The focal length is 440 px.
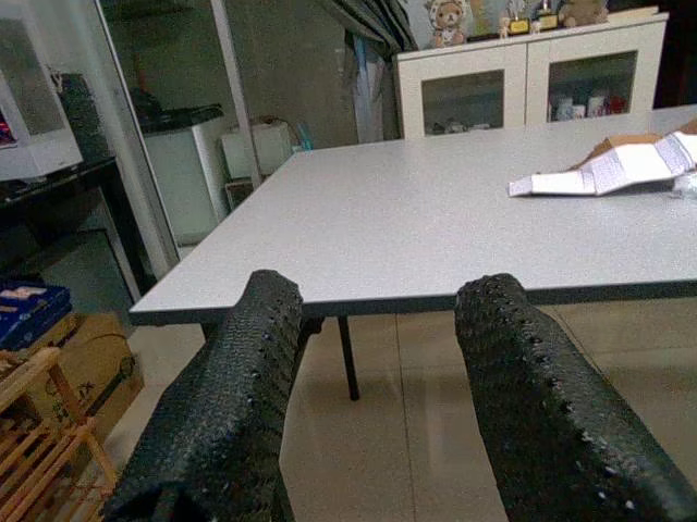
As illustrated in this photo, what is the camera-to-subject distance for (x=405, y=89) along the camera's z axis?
1270 mm

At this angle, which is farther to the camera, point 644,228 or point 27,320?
point 27,320

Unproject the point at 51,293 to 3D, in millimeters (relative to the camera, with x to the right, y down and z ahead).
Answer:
(-753, 93, 1127)

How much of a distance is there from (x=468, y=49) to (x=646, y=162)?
858 mm

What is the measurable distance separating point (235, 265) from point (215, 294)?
6.0cm

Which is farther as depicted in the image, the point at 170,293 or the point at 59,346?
the point at 59,346

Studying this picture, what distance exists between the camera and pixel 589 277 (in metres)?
0.356

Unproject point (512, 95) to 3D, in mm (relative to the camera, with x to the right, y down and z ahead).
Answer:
(477, -464, 1257)

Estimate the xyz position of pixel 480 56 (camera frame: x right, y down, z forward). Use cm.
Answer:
(37.4, -55.9, 121.8)

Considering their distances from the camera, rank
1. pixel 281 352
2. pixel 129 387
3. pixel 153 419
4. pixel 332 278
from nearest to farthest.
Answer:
pixel 153 419, pixel 281 352, pixel 332 278, pixel 129 387

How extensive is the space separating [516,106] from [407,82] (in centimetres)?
32.3

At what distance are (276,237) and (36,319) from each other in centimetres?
85.9

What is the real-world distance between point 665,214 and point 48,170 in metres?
1.435

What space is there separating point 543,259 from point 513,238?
53 millimetres

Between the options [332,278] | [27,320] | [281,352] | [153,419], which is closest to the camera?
[153,419]

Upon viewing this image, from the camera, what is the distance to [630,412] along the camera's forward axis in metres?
0.062

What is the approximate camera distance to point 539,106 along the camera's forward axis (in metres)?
1.262

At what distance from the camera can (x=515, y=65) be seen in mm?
1224

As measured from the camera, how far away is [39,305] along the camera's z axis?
1077 mm

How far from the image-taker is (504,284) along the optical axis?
94 millimetres

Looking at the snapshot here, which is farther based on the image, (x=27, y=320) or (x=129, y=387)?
(x=129, y=387)

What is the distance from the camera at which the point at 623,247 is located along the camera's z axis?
395mm

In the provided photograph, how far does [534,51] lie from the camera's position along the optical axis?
1.206m
